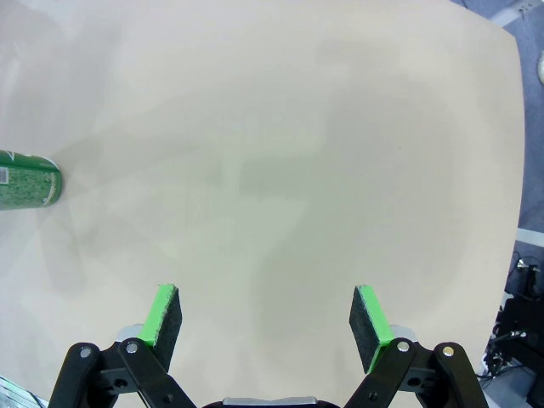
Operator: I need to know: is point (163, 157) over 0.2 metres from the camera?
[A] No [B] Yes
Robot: B
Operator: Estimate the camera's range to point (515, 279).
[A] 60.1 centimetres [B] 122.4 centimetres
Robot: B
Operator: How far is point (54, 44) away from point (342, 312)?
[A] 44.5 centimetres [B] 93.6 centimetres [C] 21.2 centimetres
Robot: A
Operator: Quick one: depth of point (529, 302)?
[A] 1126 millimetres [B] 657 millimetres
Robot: A
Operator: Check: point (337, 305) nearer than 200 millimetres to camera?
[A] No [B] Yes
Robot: A
